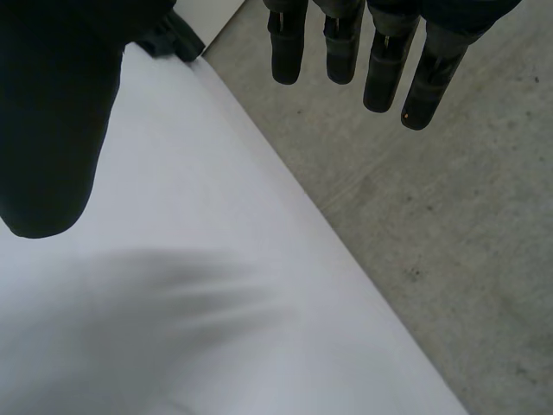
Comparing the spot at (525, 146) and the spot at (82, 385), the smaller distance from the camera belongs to the spot at (82, 385).
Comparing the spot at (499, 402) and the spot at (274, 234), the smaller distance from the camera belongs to the spot at (274, 234).
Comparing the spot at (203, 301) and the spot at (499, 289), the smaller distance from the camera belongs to the spot at (203, 301).
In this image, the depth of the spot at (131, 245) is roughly 24 cm.
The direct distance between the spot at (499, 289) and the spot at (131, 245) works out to 57 cm.
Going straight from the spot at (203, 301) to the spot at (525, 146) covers 57 cm.
